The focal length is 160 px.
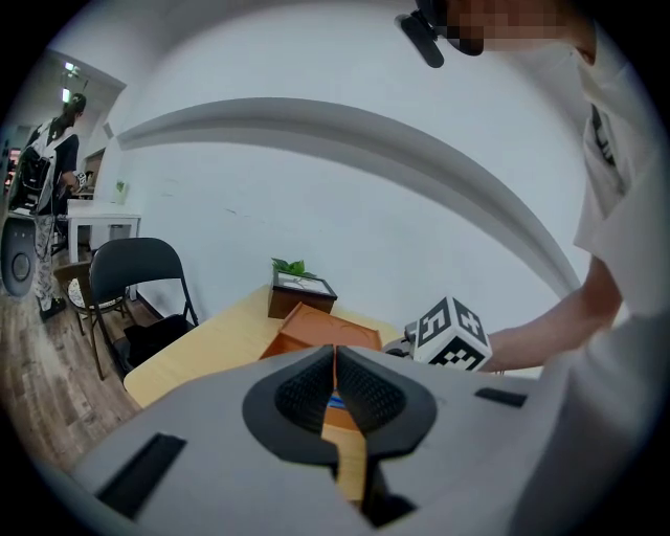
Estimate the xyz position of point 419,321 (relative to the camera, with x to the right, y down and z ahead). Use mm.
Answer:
(118, 76, 197)

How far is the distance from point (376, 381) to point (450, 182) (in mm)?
837

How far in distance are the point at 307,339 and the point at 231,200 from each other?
2.465ft

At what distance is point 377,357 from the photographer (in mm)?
89

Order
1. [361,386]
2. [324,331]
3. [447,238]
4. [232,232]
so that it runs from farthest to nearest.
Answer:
[232,232]
[447,238]
[324,331]
[361,386]

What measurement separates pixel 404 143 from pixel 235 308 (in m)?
0.870

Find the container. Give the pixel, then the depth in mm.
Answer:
(313, 329), 371 mm

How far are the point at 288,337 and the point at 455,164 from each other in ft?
2.773

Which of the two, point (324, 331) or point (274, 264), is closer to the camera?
point (324, 331)

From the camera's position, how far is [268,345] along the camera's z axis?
279mm

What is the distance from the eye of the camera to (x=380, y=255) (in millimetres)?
661

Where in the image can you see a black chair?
[137,277]

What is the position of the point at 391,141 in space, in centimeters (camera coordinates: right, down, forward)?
(23.6, -52.6, 53.6)

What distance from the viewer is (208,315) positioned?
0.818 metres

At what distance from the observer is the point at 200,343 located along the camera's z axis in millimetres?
269

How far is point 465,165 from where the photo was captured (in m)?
0.455

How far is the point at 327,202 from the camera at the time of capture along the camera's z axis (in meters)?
0.638

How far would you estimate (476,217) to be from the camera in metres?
0.583

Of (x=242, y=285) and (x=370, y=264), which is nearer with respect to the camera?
(x=370, y=264)
